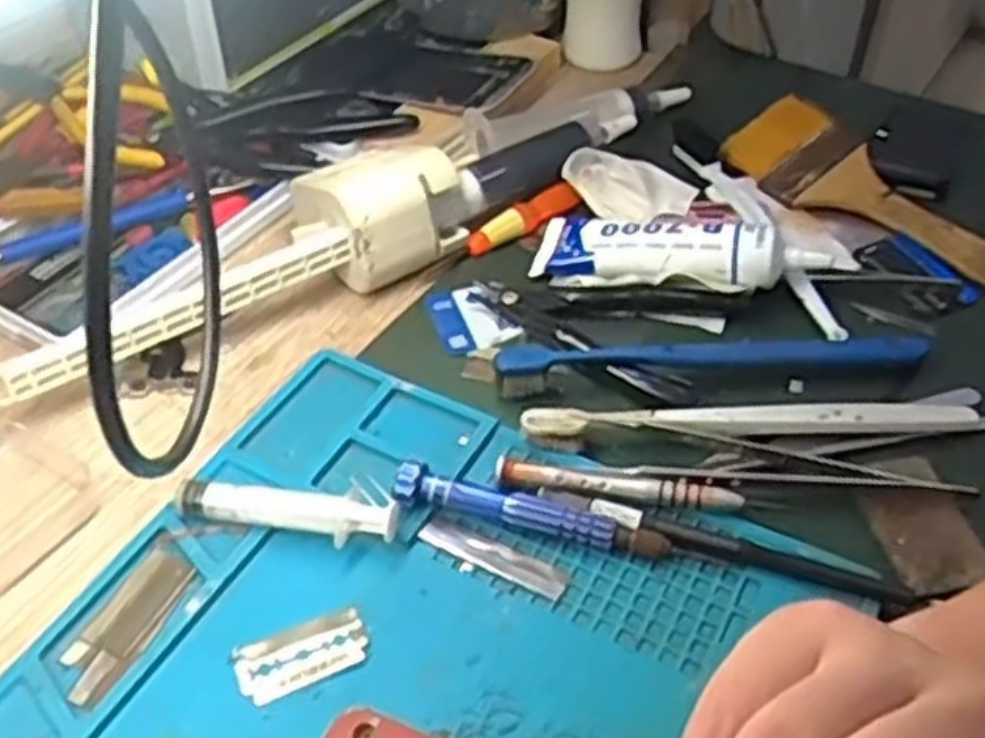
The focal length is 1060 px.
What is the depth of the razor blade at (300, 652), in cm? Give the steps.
Opposite edges: (237, 682), (368, 633)
Actual size across the view ≈ 4.7 cm
Apparent size = sqrt((368 - 237)^2 + (682 - 633)^2) = 140 px
Distance from the camera = focal length * actual size / apparent size = 1060 * 4.7 / 140 = 35.6 cm
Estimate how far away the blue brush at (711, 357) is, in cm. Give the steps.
Opposite edges: (495, 371), (930, 346)
Actual size across the view ≈ 18.6 cm
Apparent size = sqrt((930 - 495)^2 + (371 - 346)^2) = 436 px
Distance from the camera = focal length * actual size / apparent size = 1060 * 18.6 / 436 = 45.2 cm
